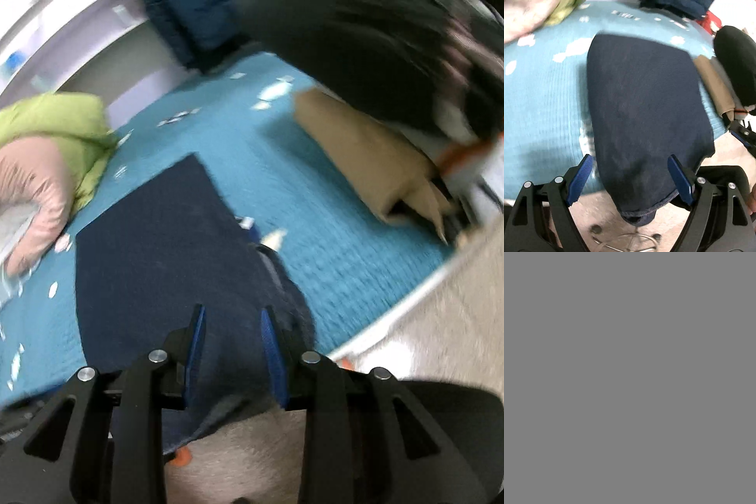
Of pixel <436, 234> and pixel <51, 330>, the one with the larger depth is pixel <51, 330>.
Straight-line distance, pixel <436, 234> to pixel <364, 148>: 130 millimeters.
Measured in 3D, the distance from pixel <51, 330> to pixel <121, 93> is 1056 millimeters.
The distance from the camera to pixel <232, 166> minus the distance to pixel <364, 148> comes out to 188 millimeters.
The distance from pixel <232, 166> to pixel <337, 263> is 265 millimeters.
From the lens, pixel <121, 93> is about 829 millimeters away.
Pixel <337, 263> is at a depth of 256 millimeters.
The photo places pixel <252, 68> at a depth of 694 millimeters.
